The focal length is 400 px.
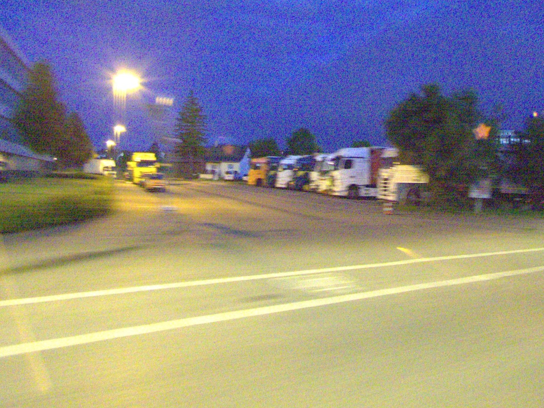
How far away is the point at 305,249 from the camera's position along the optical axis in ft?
30.8

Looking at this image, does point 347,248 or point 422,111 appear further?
point 422,111

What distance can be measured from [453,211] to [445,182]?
5.13 ft

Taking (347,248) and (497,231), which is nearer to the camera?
(347,248)

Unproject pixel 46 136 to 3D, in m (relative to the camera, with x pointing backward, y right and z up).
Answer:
(-28.30, -14.81, 4.31)

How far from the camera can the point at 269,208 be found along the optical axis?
20.2 meters

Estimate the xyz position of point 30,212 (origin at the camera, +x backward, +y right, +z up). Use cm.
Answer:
(-1001, -555, -18)

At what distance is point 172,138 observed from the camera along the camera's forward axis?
53.8 feet

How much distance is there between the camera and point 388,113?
2070cm

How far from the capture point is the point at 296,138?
202 feet

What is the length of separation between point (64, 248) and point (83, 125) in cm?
5953

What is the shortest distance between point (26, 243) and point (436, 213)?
56.1 feet

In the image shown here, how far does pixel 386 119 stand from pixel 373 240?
37.4 ft

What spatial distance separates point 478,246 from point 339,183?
1988 cm

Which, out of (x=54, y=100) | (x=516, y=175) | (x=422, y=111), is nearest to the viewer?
(x=422, y=111)

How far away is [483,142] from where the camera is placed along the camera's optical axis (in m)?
19.8

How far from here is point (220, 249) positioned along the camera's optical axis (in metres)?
9.21

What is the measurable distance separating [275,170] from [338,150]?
753 inches

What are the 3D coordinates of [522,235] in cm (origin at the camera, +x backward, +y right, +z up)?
(-1276, 857, -104)

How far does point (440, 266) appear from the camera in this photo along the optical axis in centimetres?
753

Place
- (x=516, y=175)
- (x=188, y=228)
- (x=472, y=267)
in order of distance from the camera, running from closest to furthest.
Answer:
(x=472, y=267), (x=188, y=228), (x=516, y=175)

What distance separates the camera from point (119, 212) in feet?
49.6

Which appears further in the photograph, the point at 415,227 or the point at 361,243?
the point at 415,227
